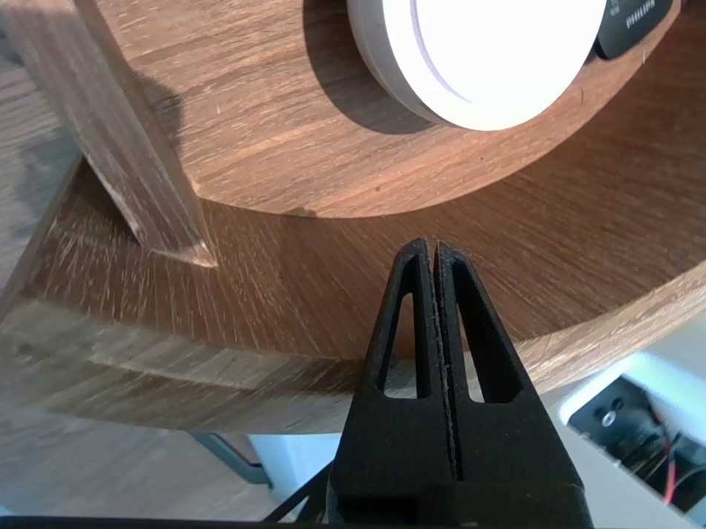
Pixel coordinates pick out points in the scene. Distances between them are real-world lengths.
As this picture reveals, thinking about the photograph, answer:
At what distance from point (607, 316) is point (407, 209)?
91 mm

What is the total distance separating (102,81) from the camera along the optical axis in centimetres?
9.5

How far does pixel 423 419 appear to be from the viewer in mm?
80

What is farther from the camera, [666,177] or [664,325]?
[666,177]

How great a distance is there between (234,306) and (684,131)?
177mm

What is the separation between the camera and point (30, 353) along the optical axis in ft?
0.247

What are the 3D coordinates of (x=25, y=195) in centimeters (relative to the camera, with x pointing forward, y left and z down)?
(64.9, 42.0, -8.9)

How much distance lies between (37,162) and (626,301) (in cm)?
71.4

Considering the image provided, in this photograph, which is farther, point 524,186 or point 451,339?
point 524,186

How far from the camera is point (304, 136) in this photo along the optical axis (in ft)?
0.553

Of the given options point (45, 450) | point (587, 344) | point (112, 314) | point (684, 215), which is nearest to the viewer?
point (112, 314)

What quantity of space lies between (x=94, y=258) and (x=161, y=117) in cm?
7.2

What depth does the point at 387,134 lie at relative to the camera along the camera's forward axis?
0.585ft

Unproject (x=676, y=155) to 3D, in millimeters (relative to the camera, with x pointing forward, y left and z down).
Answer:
(168, -120, -41)

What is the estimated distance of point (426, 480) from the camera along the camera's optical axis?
7.0 cm

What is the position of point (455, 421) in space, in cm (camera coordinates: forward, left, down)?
(8.0, -1.7, 2.7)

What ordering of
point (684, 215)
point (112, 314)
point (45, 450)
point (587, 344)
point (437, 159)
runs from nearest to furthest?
point (112, 314), point (587, 344), point (684, 215), point (437, 159), point (45, 450)

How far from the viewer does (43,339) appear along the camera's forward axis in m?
0.076

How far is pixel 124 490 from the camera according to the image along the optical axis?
837 mm

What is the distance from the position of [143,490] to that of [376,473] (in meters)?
0.932

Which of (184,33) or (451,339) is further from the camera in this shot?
(184,33)

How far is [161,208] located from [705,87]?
0.202 meters

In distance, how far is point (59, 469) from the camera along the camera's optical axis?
0.784m
